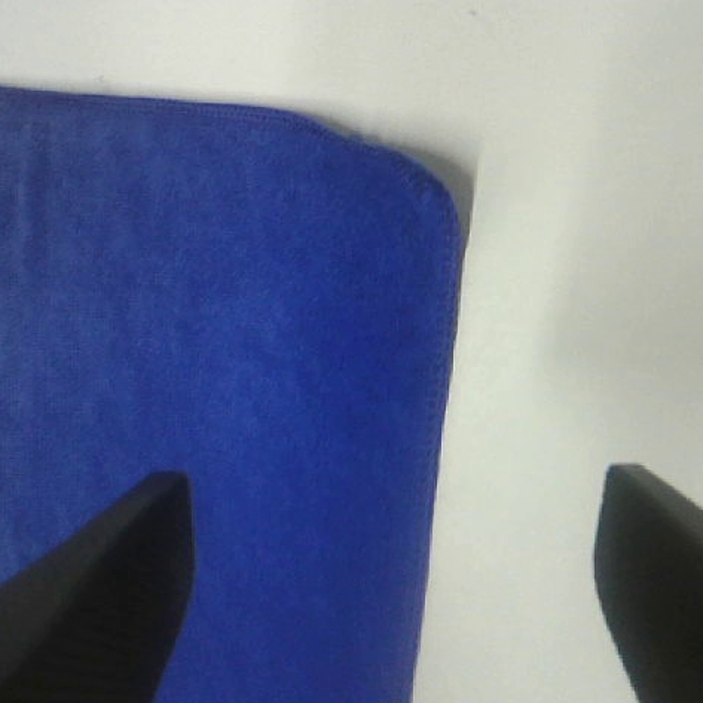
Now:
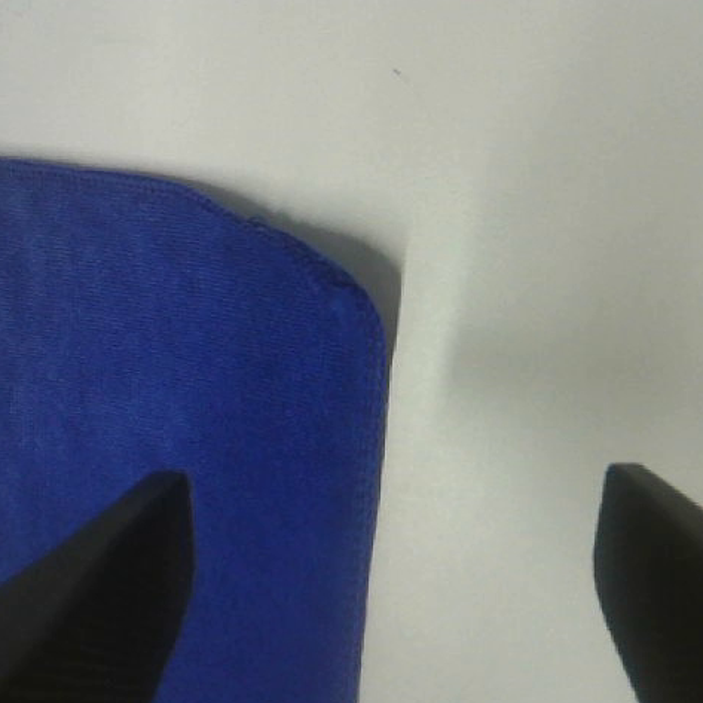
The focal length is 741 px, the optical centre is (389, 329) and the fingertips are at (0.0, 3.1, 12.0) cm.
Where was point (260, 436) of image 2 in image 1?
[351, 322]
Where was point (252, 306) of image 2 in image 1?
[346, 213]
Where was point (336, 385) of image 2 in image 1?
[417, 276]
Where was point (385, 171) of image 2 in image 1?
[463, 94]
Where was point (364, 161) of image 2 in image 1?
[446, 87]
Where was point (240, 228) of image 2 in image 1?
[338, 147]
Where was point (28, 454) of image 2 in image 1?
[144, 353]
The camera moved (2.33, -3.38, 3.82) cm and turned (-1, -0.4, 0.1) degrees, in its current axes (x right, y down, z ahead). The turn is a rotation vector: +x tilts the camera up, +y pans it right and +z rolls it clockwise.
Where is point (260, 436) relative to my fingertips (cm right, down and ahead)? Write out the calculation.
Same point in image 1: (351, 322)
Lens distortion: small
With the camera's turn undone = (351, 322) rotated by (1, 0.4, -0.1) degrees = (356, 309)
Parallax in y = 309 - 436 = -127 px
Pixels from centre = 309 - 329 = -20 px
Depth = (focal length * move down - pixels from centre * move ahead) / parallax = (741 * (-3.38) - (-20) * 3.82) / (-127) = (-2504.58 - (-76.4)) / (-127) = -2428.18 / (-127) = 19.1 cm
Right of the camera = (x - centre x) * depth / focal length = (260 - 389) * 19.1 / 741 = -3.3 cm
Down from the camera = (y - centre y) * depth / focal length = (436 - 329) * 19.1 / 741 = 2.8 cm
Offset = (right, down, depth) - fingertips = (-3.3, 2.8, 19.1) - (0.0, 3.1, 12.0) = (-3.3, -0.3, 7.1) cm
Between the fingers? no
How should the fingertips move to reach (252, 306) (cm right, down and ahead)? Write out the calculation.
Same point in image 1: (346, 213)
Lens distortion: small
With the camera's turn undone = (346, 213) rotated by (1, 0.4, -0.1) degrees = (351, 200)
Parallax in y = 200 - 306 = -106 px
Pixels from centre = 200 - 329 = -129 px
Depth = (focal length * move down - pixels from centre * move ahead) / parallax = (741 * (-3.38) - (-129) * 3.82) / (-106) = (-2504.58 - (-492.78)) / (-106) = -2011.8 / (-106) = 19.0 cm
Right of the camera = (x - centre x) * depth / focal length = (252 - 389) * 19.0 / 741 = -3.5 cm
Down from the camera = (y - centre y) * depth / focal length = (306 - 329) * 19.0 / 741 = -0.6 cm
Offset = (right, down, depth) - fingertips = (-3.5, -0.6, 19.0) - (0.0, 3.1, 12.0) = (-3.5, -3.7, 7.0) cm
Between the fingers? no
